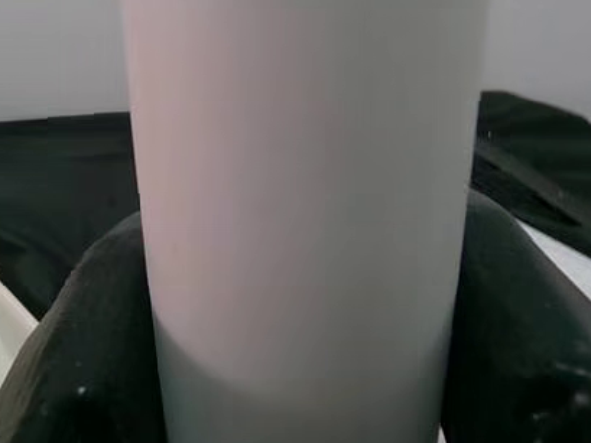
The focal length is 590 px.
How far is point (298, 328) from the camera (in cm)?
5.7
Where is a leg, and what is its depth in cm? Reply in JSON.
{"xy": [307, 185], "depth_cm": 5.4}
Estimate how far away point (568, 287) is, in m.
0.063
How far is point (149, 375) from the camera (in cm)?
6.4
